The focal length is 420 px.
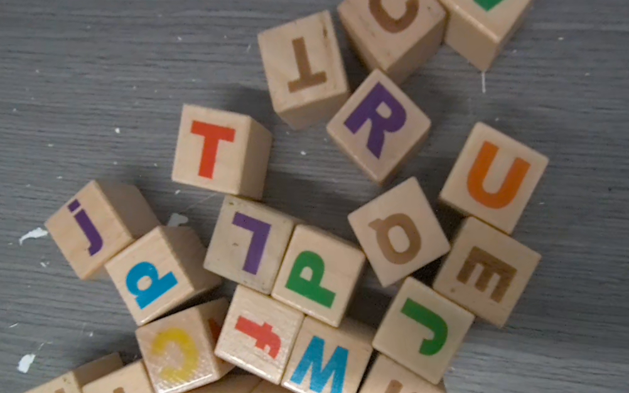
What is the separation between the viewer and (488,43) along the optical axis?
0.509 ft

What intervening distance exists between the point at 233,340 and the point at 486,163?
4.54 inches

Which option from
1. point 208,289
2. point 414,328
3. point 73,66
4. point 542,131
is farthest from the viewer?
point 73,66

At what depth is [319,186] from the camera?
0.193m

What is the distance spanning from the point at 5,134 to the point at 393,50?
0.649 ft

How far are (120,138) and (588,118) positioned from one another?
0.211 m

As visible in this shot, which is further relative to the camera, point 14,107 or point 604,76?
point 14,107

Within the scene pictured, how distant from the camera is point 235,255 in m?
0.169

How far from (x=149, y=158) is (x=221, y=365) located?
0.099 meters

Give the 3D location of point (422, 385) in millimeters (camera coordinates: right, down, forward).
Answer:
(40, 66, 146)

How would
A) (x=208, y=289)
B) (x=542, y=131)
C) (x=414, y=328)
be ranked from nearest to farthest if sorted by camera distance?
(x=414, y=328)
(x=542, y=131)
(x=208, y=289)

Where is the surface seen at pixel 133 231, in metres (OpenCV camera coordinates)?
(-0.074, 0.015, 0.187)

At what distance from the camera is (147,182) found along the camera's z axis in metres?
0.216

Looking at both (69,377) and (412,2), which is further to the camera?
(69,377)

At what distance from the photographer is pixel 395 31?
0.159 meters

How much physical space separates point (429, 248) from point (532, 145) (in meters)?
0.065

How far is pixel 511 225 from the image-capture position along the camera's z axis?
144 mm

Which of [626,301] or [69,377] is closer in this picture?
[626,301]

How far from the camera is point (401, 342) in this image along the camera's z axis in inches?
5.90

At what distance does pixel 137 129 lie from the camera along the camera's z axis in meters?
0.219

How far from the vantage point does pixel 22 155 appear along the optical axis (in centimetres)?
23.4

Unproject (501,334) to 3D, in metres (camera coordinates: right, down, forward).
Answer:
(0.081, 0.056, 0.168)

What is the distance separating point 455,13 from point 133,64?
150 mm
